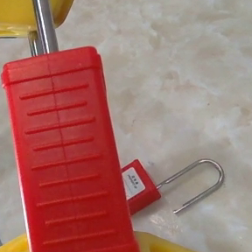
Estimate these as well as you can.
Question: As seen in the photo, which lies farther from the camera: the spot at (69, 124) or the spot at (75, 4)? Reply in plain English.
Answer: I'd go with the spot at (75, 4).

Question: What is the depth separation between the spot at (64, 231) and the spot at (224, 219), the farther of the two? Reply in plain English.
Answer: 23.1 cm behind.

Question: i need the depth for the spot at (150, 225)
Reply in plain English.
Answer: It's about 31.2 cm away.

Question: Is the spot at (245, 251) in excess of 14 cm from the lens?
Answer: Yes.

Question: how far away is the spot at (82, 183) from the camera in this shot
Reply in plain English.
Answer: 6.5 cm, roughly.

